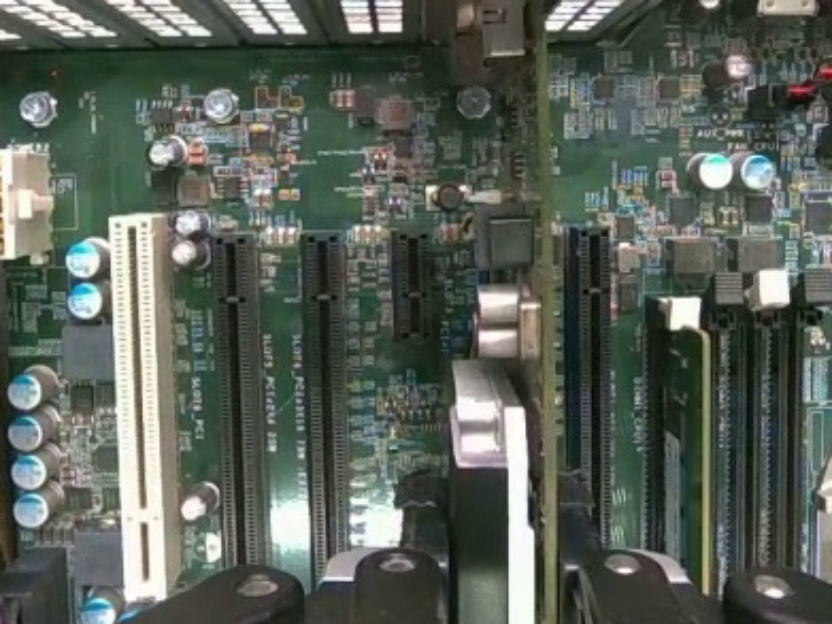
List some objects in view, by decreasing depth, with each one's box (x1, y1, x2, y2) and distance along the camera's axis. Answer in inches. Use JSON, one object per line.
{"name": "black PCIe slot", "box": [300, 232, 349, 579], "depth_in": 7.6}
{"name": "black PCIe slot", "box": [389, 230, 432, 341], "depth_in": 7.6}
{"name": "black PCIe slot", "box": [564, 228, 613, 545], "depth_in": 7.6}
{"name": "black PCIe slot", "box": [211, 234, 268, 564], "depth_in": 7.5}
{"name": "silver capacitor", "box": [13, 481, 66, 530], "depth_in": 7.4}
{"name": "silver capacitor", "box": [6, 364, 62, 411], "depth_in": 7.4}
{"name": "silver capacitor", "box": [6, 405, 60, 451], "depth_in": 7.4}
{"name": "silver capacitor", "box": [11, 443, 62, 490], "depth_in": 7.4}
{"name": "white PCI slot", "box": [109, 215, 181, 603], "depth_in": 7.2}

